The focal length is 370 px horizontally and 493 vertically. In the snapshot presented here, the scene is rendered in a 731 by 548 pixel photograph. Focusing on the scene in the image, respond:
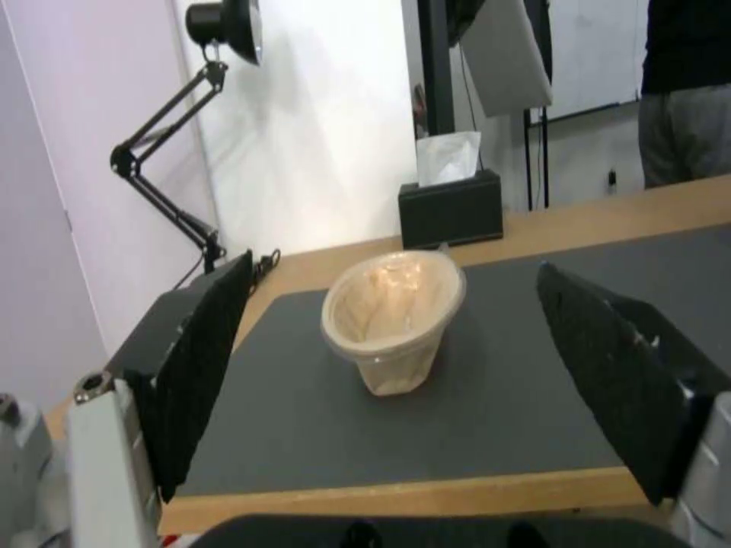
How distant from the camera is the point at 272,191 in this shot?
0.93m

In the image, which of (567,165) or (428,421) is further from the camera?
(567,165)

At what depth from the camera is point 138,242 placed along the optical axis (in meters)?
0.99

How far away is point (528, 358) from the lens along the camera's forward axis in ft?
1.27

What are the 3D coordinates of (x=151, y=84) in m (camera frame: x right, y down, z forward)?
(-0.521, -0.353, 0.897)

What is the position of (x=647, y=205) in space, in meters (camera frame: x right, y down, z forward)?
(0.547, -0.104, 0.709)

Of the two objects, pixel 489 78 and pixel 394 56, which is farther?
pixel 489 78

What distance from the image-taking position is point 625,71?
2517 mm

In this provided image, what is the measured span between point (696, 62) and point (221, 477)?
1.30m

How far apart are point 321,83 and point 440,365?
640 millimetres

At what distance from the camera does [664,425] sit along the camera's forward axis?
7.5 centimetres

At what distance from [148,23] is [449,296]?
0.90 meters

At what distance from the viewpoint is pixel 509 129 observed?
2.76 metres

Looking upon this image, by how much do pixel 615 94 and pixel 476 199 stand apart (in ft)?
8.35

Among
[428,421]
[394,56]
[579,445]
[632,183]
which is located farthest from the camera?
[632,183]

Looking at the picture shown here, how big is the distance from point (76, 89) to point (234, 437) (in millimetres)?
933

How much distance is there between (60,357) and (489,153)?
8.871 feet

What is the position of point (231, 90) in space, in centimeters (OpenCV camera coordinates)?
(-32.2, -33.8, 89.2)

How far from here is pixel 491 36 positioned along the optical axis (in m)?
1.84

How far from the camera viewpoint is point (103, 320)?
3.458 feet

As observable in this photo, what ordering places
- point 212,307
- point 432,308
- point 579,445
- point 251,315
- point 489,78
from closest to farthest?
point 212,307 → point 579,445 → point 432,308 → point 251,315 → point 489,78

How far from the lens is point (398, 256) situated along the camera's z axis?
0.50 meters

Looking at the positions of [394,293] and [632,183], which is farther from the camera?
[632,183]
